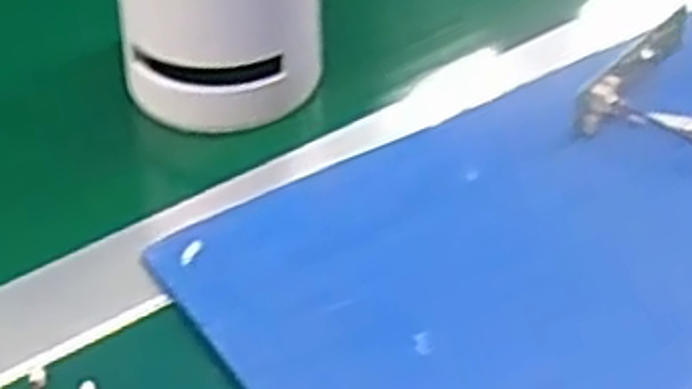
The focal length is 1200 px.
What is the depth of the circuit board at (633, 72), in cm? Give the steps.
Edge pixels: (574, 125), (686, 26)
Actual size ≈ 5.6 cm
Size in pixels = √((686 - 574)² + (125 - 26)²) = 149 px
Depth = focal length × actual size / size in pixels = 1200 × 5.6 / 149 = 45.1 cm
